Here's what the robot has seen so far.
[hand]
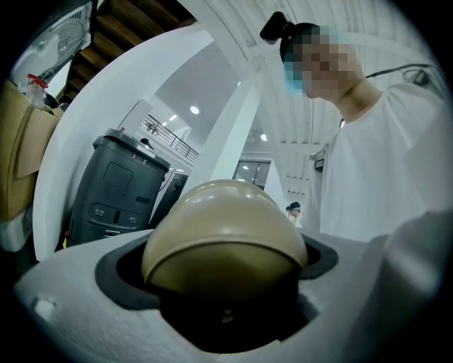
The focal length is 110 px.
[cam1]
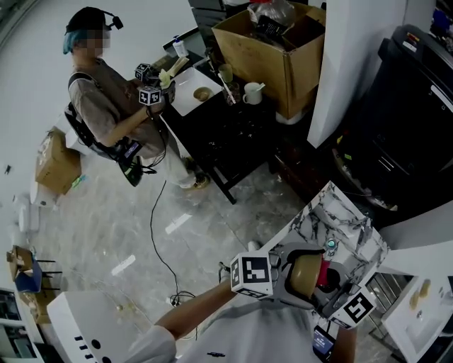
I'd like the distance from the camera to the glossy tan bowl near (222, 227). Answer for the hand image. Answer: I'd estimate 7 centimeters.
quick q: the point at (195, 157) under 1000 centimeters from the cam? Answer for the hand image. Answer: yes
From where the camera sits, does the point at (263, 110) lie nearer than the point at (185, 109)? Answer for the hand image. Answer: yes
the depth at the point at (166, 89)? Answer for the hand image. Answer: Close to 328 centimeters.
